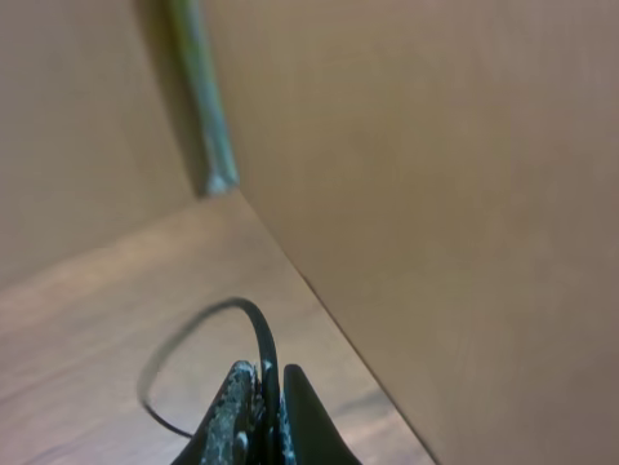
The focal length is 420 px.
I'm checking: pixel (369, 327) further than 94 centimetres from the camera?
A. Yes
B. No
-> B.
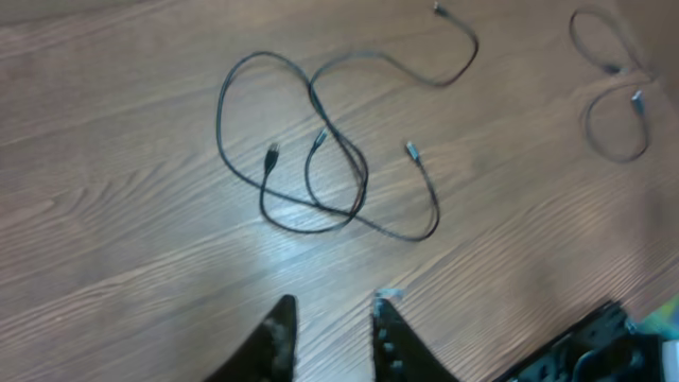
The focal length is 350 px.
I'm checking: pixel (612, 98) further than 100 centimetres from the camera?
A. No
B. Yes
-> A.
